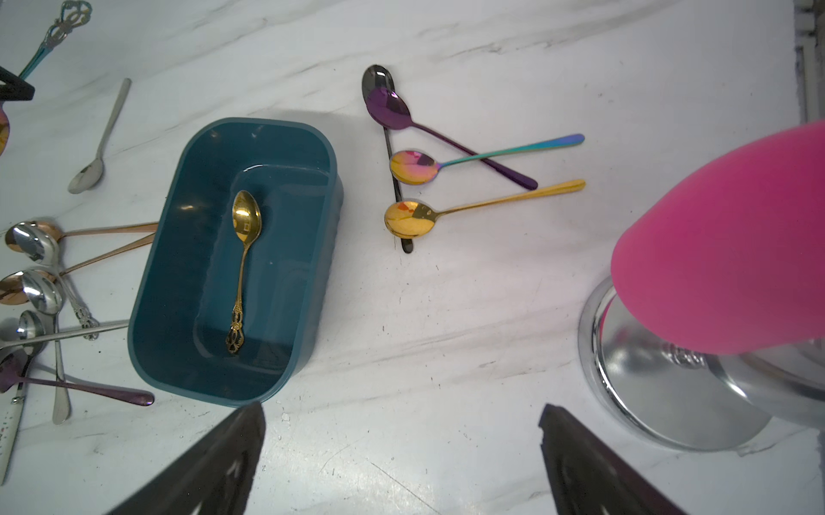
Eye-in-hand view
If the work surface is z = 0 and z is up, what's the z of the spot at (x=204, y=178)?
4.2 cm

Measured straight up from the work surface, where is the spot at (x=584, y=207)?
0.0 cm

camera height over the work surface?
29.9 cm

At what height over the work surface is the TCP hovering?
19.7 cm

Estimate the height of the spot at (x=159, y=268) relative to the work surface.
5.8 cm

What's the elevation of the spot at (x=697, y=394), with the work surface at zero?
2.2 cm

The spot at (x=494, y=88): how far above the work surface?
0.0 cm

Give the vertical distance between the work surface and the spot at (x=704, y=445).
2.0 cm

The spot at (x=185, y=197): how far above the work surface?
5.4 cm

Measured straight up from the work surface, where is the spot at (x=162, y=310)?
4.4 cm

